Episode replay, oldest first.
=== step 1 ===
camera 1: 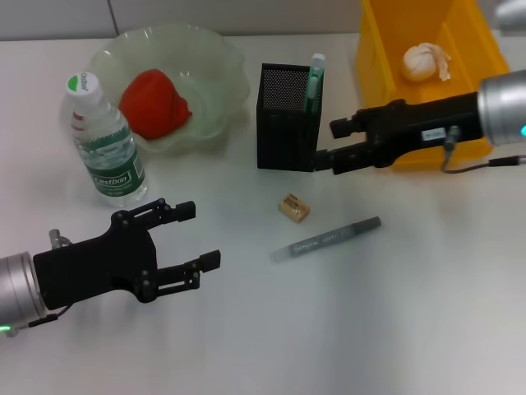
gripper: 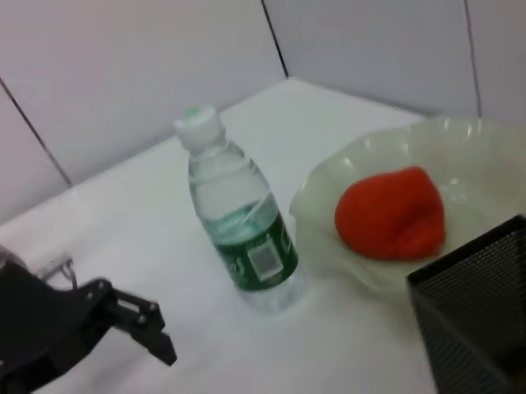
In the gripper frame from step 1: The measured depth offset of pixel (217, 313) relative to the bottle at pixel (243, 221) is 72 millimetres.
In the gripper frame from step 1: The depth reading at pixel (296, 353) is 373 millimetres.
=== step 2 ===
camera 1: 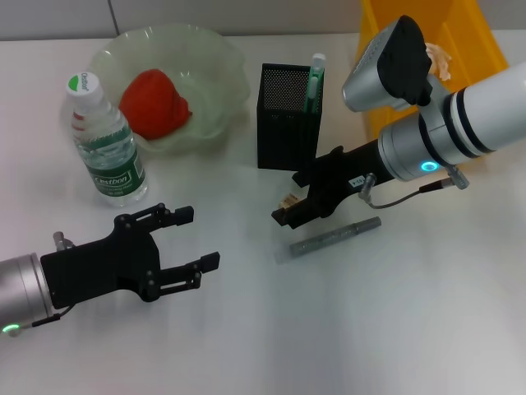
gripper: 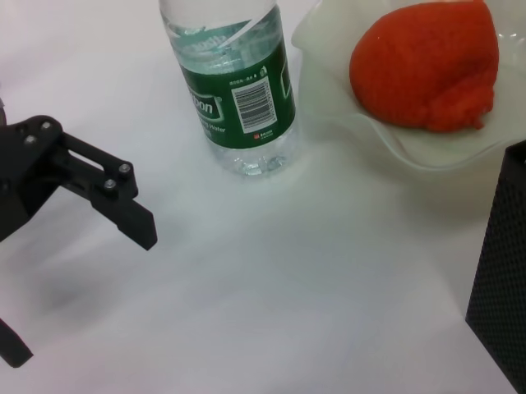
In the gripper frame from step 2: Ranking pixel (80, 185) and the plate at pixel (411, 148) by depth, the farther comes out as the plate at pixel (411, 148).
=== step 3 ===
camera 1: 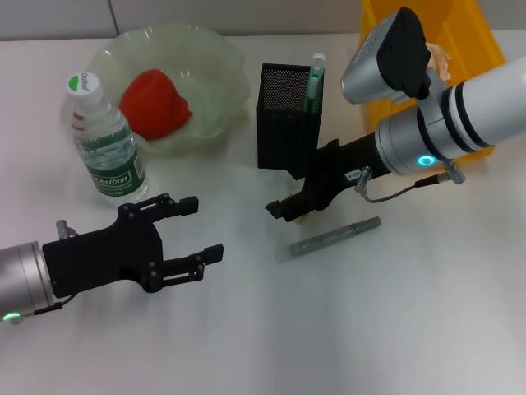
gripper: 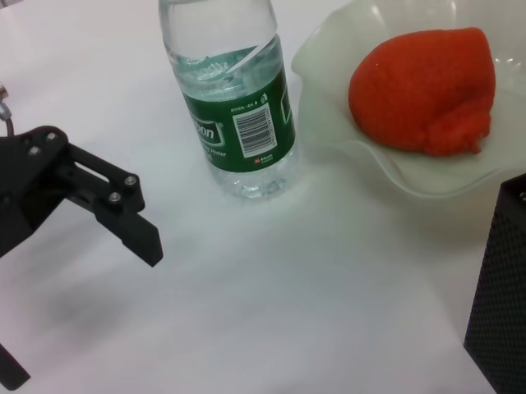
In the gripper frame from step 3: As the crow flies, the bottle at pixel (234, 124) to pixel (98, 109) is 203 millimetres.
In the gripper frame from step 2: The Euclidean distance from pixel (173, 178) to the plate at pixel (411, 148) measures 155 millimetres.
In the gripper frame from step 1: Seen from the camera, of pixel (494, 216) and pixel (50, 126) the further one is pixel (50, 126).
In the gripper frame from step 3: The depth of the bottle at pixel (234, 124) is 273 millimetres.
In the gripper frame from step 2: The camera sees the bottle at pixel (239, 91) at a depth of 266 millimetres.
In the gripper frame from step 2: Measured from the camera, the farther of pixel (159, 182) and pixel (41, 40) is pixel (41, 40).
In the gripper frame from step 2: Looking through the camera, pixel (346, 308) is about 249 millimetres away.
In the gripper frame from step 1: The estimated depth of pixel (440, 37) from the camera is 520 millimetres.
